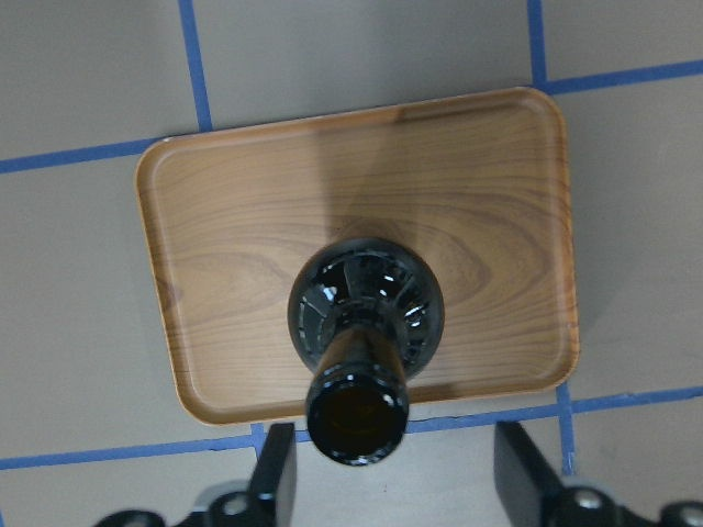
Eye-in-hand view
Aligning with the tray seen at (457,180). Lateral correction? Vertical correction in inches? Leave out the unit. Count right and up as positive. -> (2.4, 3.8)
How far in the gripper's pointing direction does the tray lie beyond the fingertips in inches? Leave out the unit. -> 8.6
